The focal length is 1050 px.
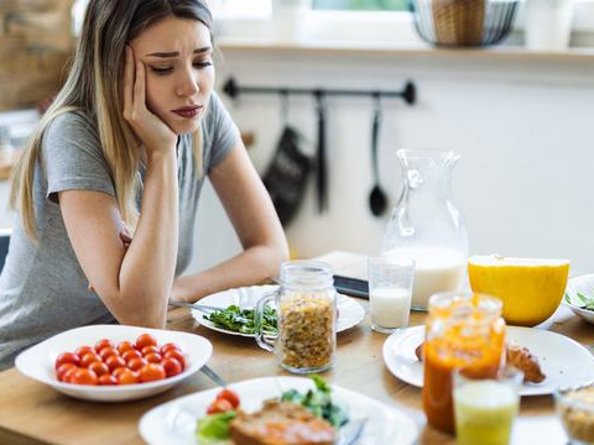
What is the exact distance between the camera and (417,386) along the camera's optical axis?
4.54 feet

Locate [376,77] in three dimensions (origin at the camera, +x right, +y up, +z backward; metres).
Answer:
(0.23, 0.43, -3.08)

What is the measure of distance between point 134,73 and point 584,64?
134 cm

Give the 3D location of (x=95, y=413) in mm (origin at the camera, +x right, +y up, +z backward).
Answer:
(-249, -237, -1306)

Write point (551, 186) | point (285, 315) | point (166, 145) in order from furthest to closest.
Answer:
point (551, 186) → point (166, 145) → point (285, 315)

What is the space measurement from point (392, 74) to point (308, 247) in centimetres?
63

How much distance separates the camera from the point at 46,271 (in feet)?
6.12

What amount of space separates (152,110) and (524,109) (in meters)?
1.31

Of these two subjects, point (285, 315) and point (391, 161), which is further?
point (391, 161)

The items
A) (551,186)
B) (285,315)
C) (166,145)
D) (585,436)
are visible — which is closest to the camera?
(585,436)

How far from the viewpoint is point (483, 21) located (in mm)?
2814

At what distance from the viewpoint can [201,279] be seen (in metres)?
1.91

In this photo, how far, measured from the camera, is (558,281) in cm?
162

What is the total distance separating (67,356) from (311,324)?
0.33 meters

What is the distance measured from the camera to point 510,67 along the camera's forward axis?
9.22 feet

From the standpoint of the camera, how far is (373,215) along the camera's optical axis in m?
3.18

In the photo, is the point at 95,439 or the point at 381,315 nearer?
the point at 95,439

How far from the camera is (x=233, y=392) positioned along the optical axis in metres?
1.29

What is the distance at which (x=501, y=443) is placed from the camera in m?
1.14

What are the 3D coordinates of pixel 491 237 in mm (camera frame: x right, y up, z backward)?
(544, -43, -2943)

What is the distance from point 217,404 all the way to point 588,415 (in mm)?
425

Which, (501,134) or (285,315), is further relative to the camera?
(501,134)

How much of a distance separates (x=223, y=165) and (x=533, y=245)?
3.65ft
